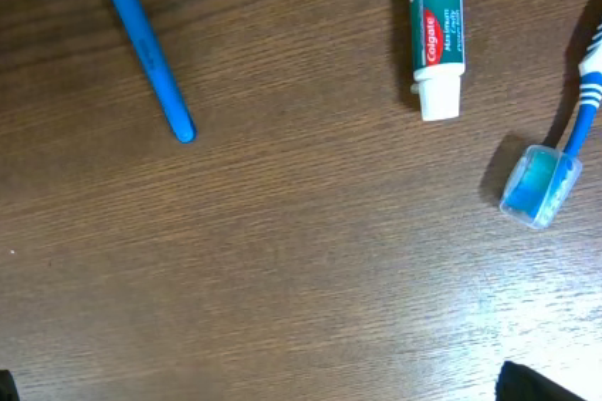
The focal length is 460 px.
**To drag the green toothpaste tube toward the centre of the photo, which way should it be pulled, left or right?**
Left.

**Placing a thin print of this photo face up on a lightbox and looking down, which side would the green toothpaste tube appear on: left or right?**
Right.

